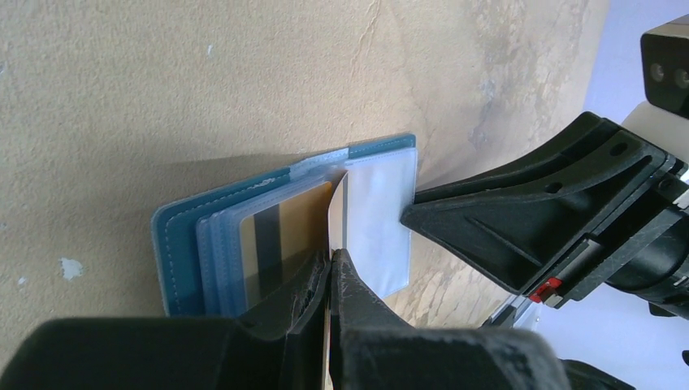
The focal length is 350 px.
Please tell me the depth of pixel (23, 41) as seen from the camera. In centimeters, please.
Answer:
8.5
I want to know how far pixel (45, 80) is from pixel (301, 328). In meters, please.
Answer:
0.092
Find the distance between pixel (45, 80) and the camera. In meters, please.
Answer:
0.090
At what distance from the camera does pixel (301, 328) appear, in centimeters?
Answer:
6.7
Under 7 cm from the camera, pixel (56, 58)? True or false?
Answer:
False.
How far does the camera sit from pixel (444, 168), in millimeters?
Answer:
256
